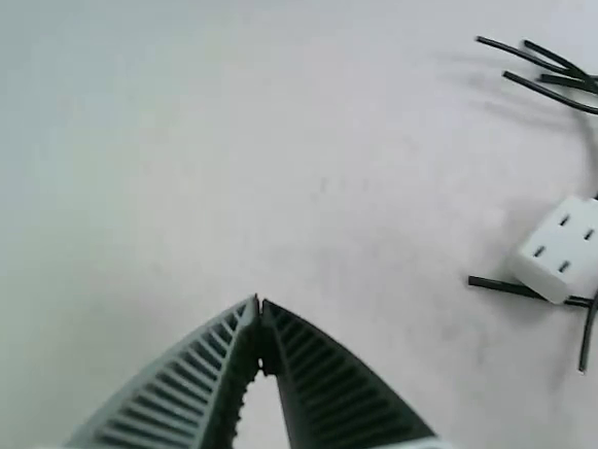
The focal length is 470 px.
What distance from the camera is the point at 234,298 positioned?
0.23m

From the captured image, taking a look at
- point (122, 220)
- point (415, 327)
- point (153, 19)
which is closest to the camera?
point (415, 327)

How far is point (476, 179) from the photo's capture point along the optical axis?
0.789 ft

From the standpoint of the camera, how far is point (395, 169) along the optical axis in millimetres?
249

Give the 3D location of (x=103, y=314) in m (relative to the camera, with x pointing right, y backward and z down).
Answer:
(-0.102, -0.240, 0.047)

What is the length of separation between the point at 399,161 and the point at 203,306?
0.417 feet

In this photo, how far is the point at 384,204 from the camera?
9.57 inches

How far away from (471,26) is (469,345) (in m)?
0.18

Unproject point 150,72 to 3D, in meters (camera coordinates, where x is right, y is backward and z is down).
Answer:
(-0.095, -0.297, -0.098)

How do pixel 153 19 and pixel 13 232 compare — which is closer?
pixel 13 232

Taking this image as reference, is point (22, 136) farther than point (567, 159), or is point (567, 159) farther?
point (22, 136)

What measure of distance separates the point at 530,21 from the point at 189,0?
21.0cm

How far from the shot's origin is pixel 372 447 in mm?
84

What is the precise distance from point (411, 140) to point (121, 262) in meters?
0.17

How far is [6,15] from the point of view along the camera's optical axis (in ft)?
1.08

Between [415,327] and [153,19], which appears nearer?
[415,327]

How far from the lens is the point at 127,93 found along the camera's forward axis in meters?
0.29

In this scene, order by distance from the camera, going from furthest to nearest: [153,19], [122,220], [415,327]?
[153,19] → [122,220] → [415,327]

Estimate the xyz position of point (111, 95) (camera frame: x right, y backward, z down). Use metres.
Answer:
(-0.120, -0.296, -0.083)

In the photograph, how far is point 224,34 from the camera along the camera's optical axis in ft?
0.97

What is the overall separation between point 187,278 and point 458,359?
136 mm

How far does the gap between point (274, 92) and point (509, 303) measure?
169 millimetres

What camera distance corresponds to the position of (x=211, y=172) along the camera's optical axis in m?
0.26
